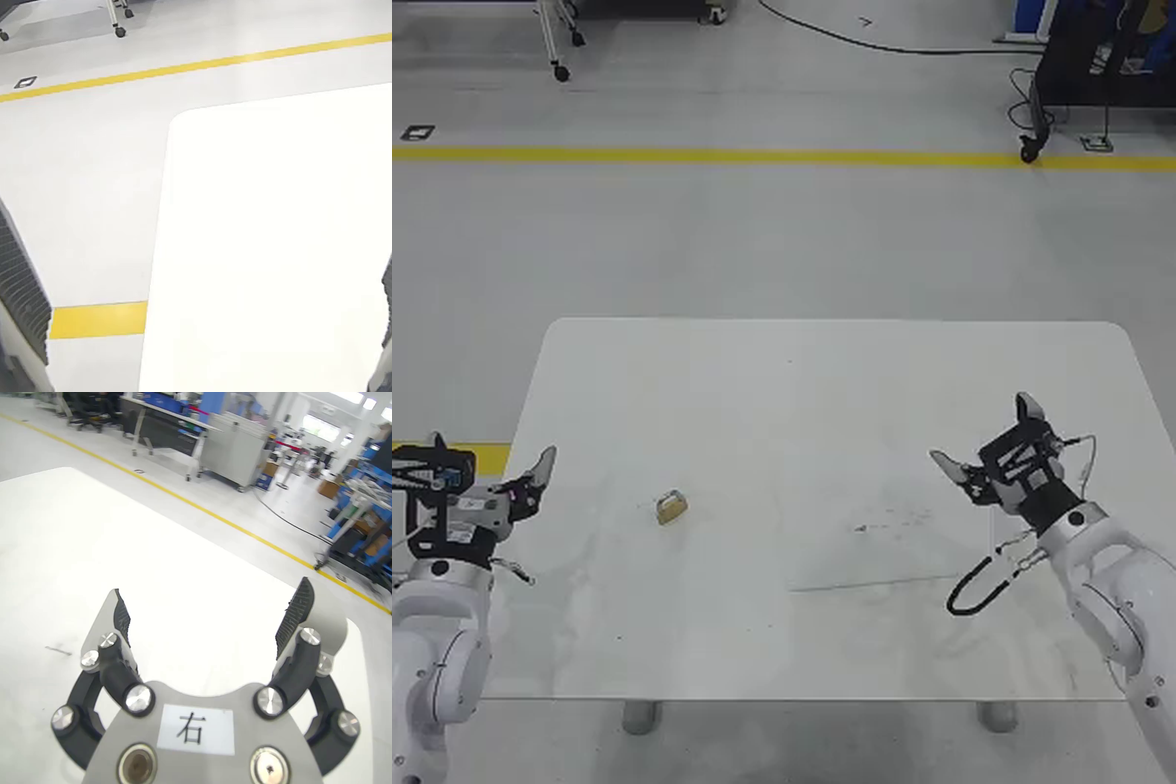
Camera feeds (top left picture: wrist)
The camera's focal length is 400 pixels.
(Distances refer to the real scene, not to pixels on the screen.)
the spot at pixel [233, 152] to the spot at pixel [58, 287] straight line ... 104.3 cm
the spot at pixel [255, 138]-to-spot at pixel [58, 287] depth gap ... 85.0 cm
the spot at pixel [304, 123] range from camera ... 45.1 cm
less depth (the spot at pixel [269, 359] vs the spot at pixel [267, 18]) ... The spot at pixel [269, 359]
spatial distance the spot at pixel [267, 18] to the spot at pixel [255, 138] ... 224.9 cm
the spot at pixel [233, 152] distance from viewpoint ... 43.8 cm
depth at the spot at pixel [68, 110] ... 208.6 cm
Euclidean distance the spot at pixel [68, 110] to the spot at pixel [269, 359] ... 202.0 cm
